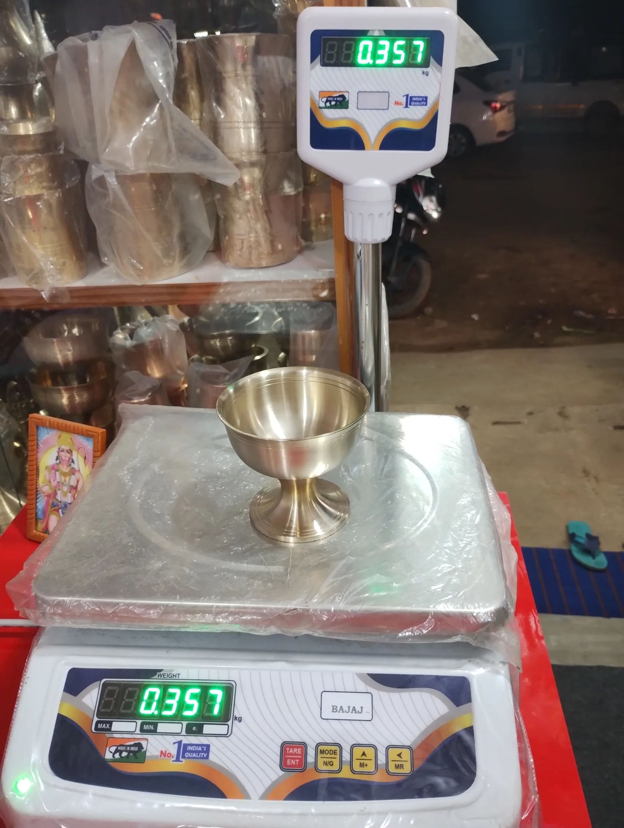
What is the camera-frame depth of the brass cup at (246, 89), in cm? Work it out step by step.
Edge pixels: (246, 33), (246, 160)
True span parallel to the image plane ≈ 14.9 cm
Span in pixels = 160 - 33 = 127 px
Focal length ≈ 670 px
Distance from the camera = focal length · true span / span in pixels = 670 · 14.9 / 127 = 78.6 cm
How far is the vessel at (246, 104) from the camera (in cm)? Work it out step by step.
Edge pixels: (245, 33), (245, 160)
True span parallel to the image plane ≈ 14.9 cm
Span in pixels = 160 - 33 = 127 px
Distance from the camera = focal length · true span / span in pixels = 670 · 14.9 / 127 = 78.6 cm
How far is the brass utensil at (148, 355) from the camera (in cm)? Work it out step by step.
Edge pixels: (111, 351), (186, 351)
True span parallel to the image plane ≈ 10.5 cm
Span in pixels = 186 - 111 = 75 px
Distance from the camera = focal length · true span / span in pixels = 670 · 10.5 / 75 = 93.8 cm
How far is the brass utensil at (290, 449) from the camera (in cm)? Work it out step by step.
Edge pixels: (293, 367), (293, 543)
True span parallel to the image plane ≈ 12.5 cm
Span in pixels = 543 - 367 = 176 px
Distance from the camera = focal length · true span / span in pixels = 670 · 12.5 / 176 = 47.6 cm
